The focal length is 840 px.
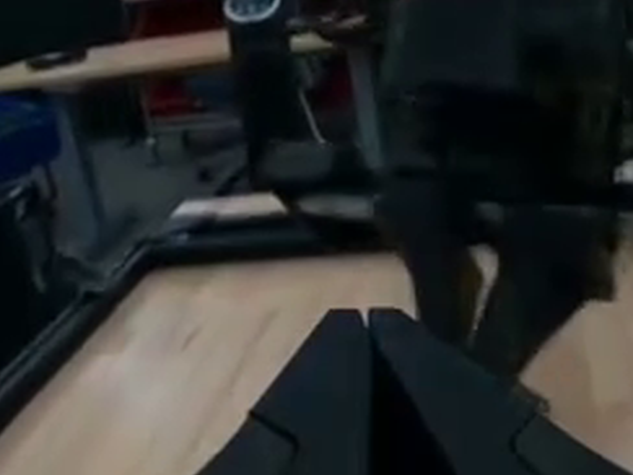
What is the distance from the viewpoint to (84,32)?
452.3 cm

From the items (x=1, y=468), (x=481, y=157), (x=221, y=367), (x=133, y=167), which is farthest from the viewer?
(x=133, y=167)

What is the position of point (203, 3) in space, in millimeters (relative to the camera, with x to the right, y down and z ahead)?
(-544, -1121, 3976)

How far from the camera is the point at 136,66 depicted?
300.8 cm

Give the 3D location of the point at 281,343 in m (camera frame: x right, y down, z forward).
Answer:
(-0.024, 0.070, 0.564)

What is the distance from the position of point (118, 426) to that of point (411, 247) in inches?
10.77

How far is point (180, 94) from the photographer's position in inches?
172.33

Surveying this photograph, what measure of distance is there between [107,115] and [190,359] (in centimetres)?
423.4

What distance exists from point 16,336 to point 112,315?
2.07 m

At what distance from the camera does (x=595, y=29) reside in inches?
10.57

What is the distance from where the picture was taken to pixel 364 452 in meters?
0.07

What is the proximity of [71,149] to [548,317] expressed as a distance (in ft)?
11.36

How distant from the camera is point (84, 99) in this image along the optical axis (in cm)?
351.1

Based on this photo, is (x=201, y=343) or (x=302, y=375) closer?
(x=302, y=375)

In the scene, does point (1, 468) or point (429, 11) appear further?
point (1, 468)

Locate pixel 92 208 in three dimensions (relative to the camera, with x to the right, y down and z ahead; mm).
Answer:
(-956, -122, 3548)

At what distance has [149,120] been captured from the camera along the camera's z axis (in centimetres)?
446.7

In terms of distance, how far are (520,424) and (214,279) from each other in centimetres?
62.3

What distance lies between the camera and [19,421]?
0.52m

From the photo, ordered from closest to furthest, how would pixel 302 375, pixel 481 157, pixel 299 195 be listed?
pixel 302 375
pixel 481 157
pixel 299 195

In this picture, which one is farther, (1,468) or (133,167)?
(133,167)

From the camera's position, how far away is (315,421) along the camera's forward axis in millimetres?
74

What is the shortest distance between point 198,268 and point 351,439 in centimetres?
65.6
